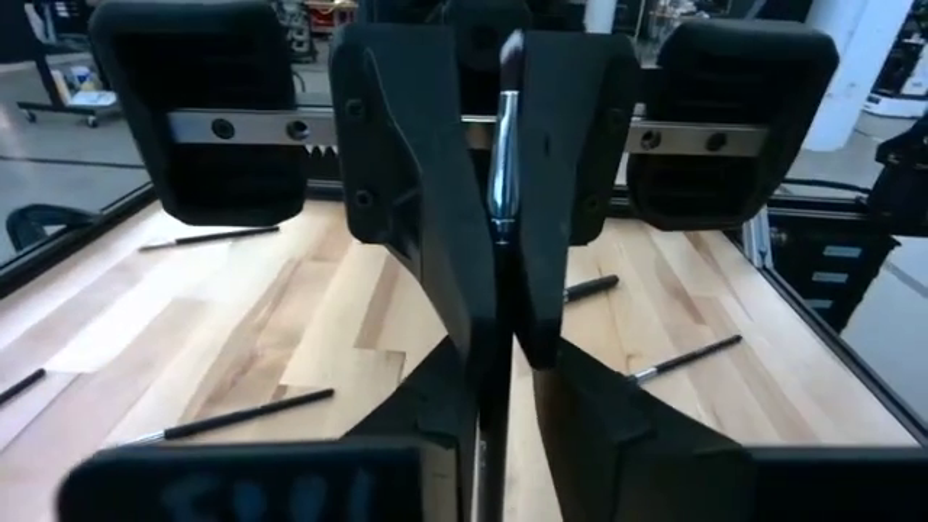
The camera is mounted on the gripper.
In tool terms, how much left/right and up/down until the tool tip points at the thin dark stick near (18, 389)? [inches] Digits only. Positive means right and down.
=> -12.7, 5.3
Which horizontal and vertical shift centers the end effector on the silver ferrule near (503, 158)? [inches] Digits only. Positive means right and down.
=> -0.1, -1.7
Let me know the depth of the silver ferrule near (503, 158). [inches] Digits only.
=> 4.0
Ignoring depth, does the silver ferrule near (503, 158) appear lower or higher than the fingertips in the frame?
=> higher
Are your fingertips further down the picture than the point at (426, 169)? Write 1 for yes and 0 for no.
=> 1
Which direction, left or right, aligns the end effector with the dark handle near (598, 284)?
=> right
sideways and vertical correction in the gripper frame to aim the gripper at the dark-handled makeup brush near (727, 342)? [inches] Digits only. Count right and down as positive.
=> 8.3, 5.7
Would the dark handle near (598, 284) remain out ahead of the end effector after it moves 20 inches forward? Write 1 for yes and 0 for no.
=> 0
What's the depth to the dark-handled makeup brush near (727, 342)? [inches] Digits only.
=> 15.8
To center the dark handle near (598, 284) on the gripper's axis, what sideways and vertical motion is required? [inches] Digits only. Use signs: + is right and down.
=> 4.6, 4.7
